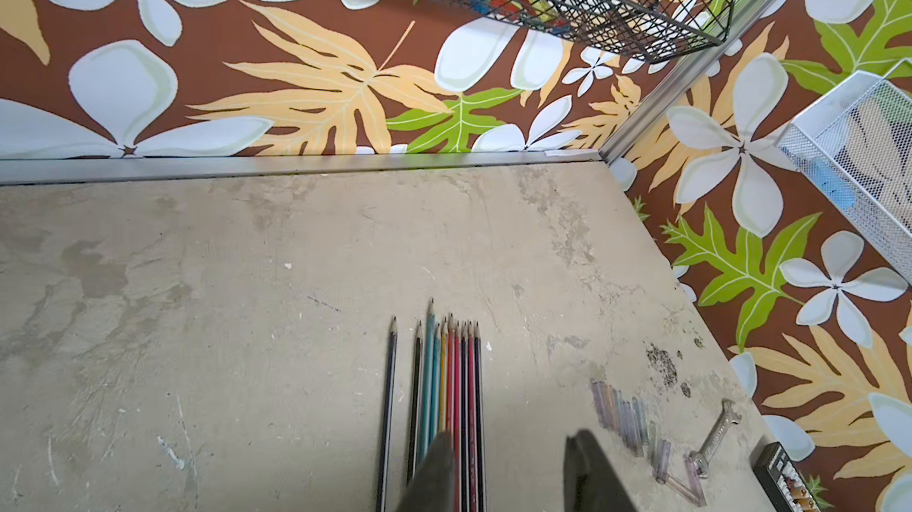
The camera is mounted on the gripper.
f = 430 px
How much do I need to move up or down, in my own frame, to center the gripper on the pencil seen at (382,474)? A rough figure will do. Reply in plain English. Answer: In gripper coordinates, the vertical delta from the gripper's pointing axis to the pencil seen at (382,474) is 238 millimetres down.
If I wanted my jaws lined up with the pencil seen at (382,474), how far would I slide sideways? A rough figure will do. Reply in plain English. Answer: Seen from the wrist camera, the pencil seen at (382,474) is offset from the fingertips by 103 millimetres to the left.
